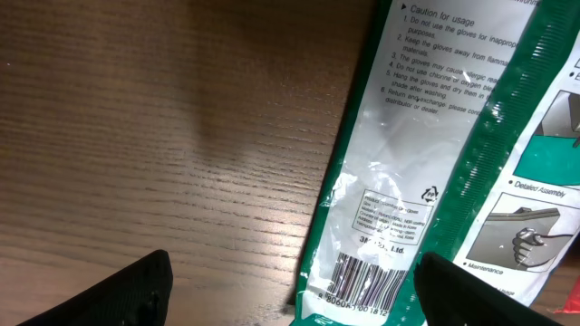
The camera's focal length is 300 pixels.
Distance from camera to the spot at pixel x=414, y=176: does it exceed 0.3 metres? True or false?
False.
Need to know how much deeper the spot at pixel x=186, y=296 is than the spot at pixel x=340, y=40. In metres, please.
0.046
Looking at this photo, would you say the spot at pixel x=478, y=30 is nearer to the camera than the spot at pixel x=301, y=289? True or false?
True.
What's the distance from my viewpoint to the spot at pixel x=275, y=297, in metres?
0.167
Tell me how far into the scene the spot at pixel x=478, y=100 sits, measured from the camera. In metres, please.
0.120
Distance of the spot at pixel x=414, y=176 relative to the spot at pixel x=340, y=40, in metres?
0.068
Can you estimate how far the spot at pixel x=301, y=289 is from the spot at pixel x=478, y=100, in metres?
0.123
